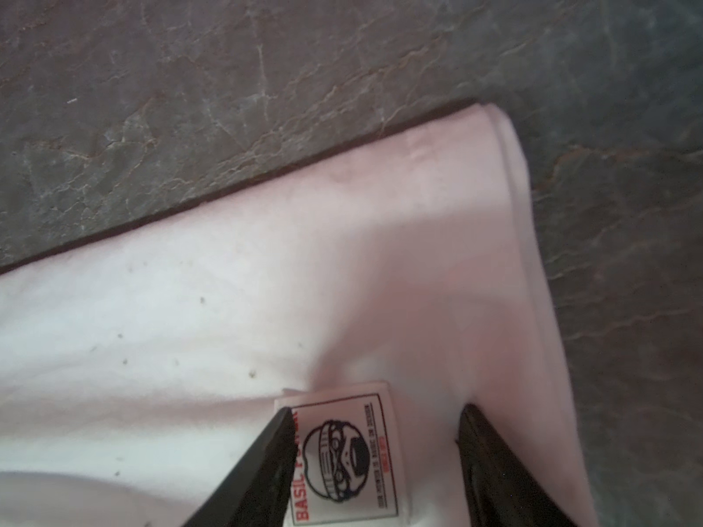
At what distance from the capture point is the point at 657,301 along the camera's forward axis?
8.2cm

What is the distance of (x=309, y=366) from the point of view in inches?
4.30

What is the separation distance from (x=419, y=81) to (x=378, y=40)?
2.4cm

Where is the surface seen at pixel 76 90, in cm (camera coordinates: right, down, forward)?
(-13.8, -8.2, 15.8)

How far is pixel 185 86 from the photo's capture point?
138 mm

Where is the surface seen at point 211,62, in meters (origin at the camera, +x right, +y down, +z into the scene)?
(-0.062, -0.084, 0.135)

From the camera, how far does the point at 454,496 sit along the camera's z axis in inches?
3.75

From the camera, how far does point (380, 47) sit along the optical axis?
11.2 centimetres

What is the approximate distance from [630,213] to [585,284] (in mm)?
25

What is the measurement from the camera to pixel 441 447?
0.097 metres

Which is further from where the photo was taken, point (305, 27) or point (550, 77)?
point (305, 27)

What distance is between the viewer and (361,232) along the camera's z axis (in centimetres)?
10.6

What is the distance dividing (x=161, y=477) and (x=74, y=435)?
0.044 meters

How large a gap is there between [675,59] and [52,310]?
0.833ft

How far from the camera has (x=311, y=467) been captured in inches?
4.05

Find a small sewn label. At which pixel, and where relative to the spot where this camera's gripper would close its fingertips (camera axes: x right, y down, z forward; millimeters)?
(349, 456), offset (-7, 12, 6)

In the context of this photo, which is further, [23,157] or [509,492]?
[23,157]

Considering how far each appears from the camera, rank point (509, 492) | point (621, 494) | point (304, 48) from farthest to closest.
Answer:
1. point (304, 48)
2. point (621, 494)
3. point (509, 492)
